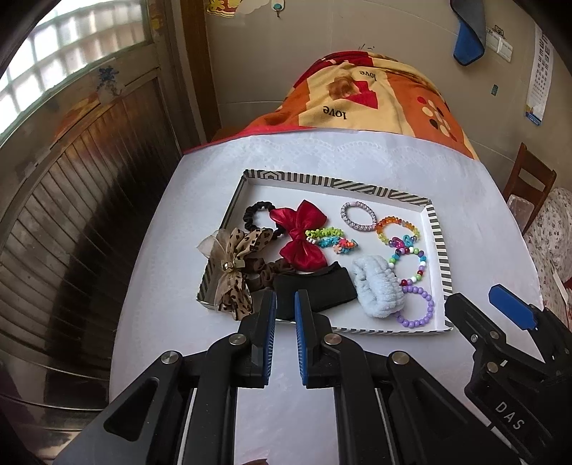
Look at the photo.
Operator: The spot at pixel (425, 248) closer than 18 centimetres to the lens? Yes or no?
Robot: No
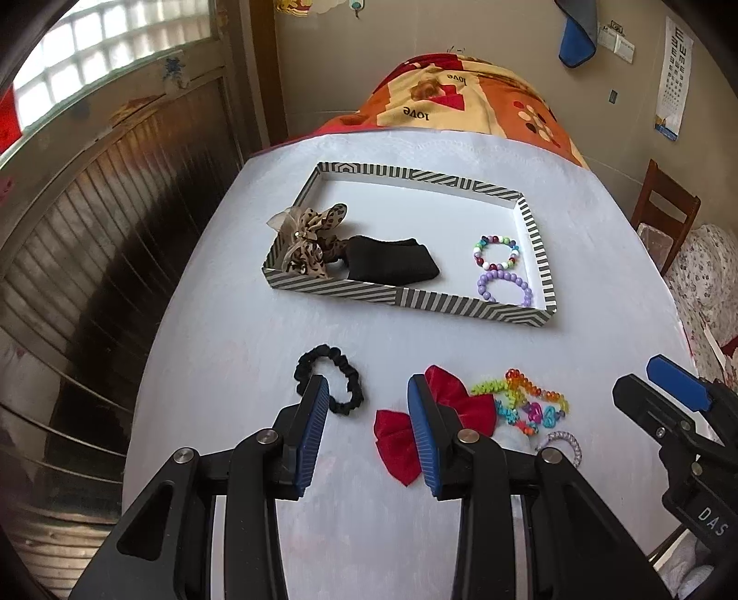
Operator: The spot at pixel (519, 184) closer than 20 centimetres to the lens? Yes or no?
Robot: No
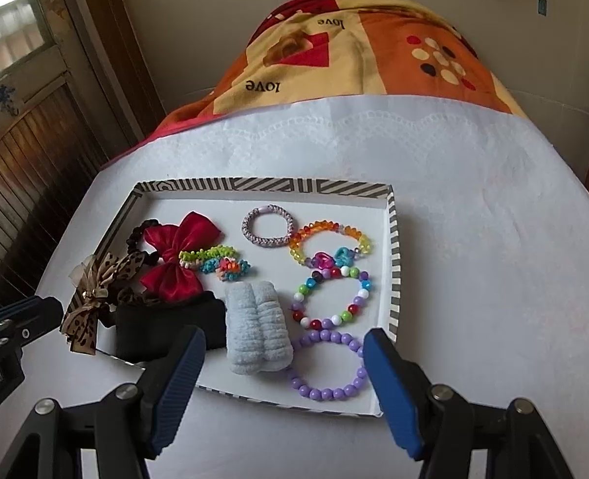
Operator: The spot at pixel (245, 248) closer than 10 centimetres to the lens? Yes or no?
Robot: No
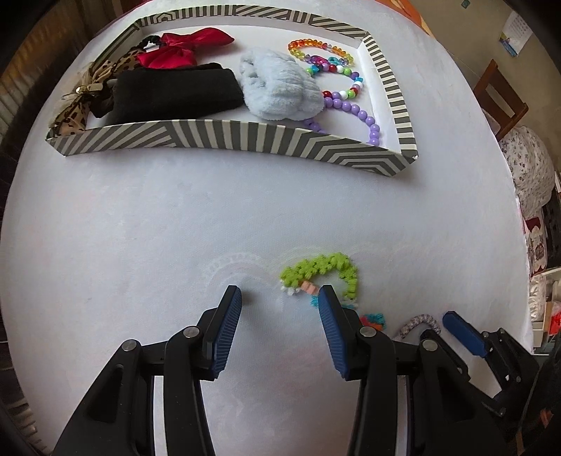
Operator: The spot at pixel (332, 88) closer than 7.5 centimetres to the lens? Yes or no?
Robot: No
